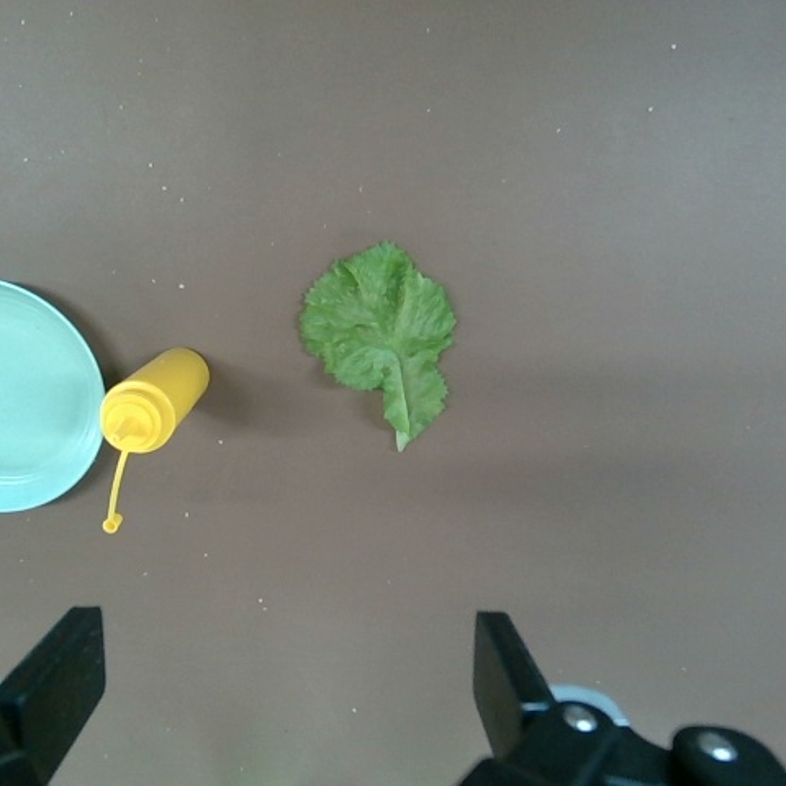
If a sideways scanning beam hits the green lettuce leaf after the yellow squeeze bottle seen at (144, 408), is it travelling toward the left or right?
Answer:
Right
Packing a shelf left to right in the order shown in the photo, does the green lettuce leaf go in after or before the yellow squeeze bottle seen at (144, 408)?
Answer:
After
